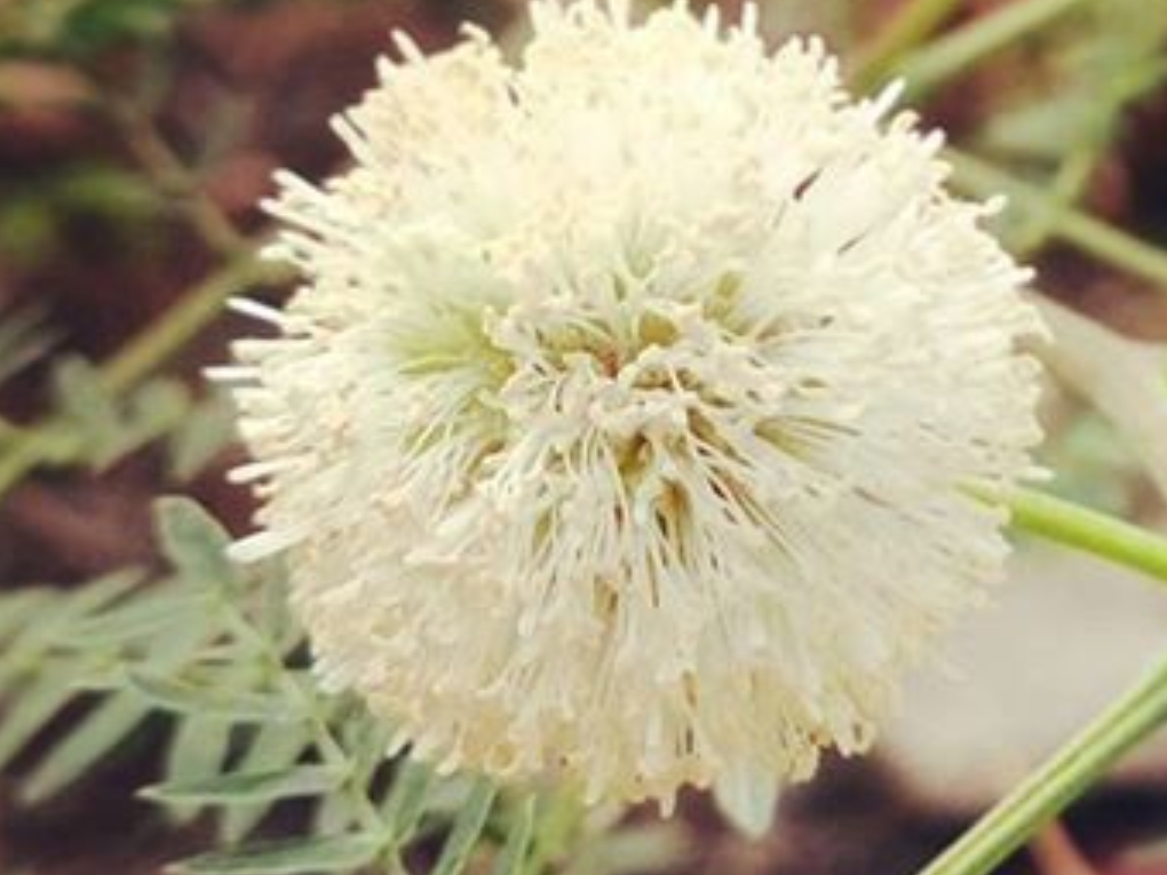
the white flower at (633, 403) z distance from camera:
4.0 inches
the point at (643, 423) z distance from camera:
4.0 inches
the point at (1117, 365) z distance from camera:
4.9 inches
